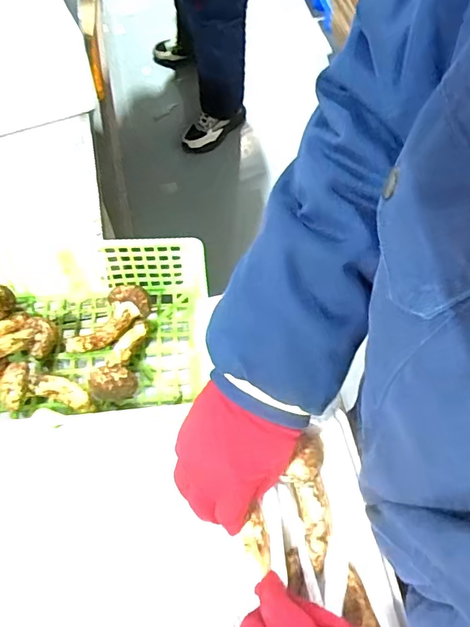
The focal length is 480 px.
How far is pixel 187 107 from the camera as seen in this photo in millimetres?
1773

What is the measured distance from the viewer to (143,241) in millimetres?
537

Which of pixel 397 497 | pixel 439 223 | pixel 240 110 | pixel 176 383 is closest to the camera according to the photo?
pixel 439 223

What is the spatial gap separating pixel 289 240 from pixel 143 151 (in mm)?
1469

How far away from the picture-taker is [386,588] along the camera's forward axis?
37.2 centimetres

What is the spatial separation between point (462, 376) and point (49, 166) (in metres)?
0.69

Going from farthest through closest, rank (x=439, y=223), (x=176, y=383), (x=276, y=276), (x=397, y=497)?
(x=176, y=383)
(x=276, y=276)
(x=397, y=497)
(x=439, y=223)

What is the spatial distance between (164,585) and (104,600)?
0.203 feet

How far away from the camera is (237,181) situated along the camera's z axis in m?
1.72

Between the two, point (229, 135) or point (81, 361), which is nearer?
point (81, 361)

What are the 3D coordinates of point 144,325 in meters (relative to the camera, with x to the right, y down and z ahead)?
(-0.105, 0.014, 0.550)

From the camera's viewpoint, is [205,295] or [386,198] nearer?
[386,198]

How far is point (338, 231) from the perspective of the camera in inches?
12.07

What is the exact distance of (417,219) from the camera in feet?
0.56

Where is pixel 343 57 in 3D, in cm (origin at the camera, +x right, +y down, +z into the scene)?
(7.1, -16.8, 31.3)

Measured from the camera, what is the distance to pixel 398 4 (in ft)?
0.89

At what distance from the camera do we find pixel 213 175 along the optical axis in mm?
1696

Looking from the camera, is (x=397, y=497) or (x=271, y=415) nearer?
(x=397, y=497)

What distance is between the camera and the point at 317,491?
397 mm

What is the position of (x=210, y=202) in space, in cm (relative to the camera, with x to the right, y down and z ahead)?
(-8.7, -39.6, 169.7)

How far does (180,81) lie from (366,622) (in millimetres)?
1848

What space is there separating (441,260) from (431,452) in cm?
7.3

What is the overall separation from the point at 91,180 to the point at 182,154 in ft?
3.50
